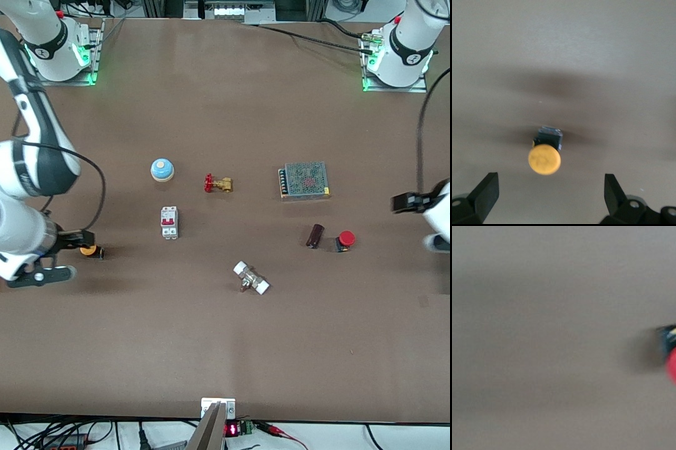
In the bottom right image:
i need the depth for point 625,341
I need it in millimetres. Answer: 408mm.
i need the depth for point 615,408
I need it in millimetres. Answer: 425mm.
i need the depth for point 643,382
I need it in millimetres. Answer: 417mm.
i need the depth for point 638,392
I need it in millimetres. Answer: 420mm.
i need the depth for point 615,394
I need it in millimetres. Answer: 422mm.
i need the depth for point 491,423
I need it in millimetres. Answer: 436mm.
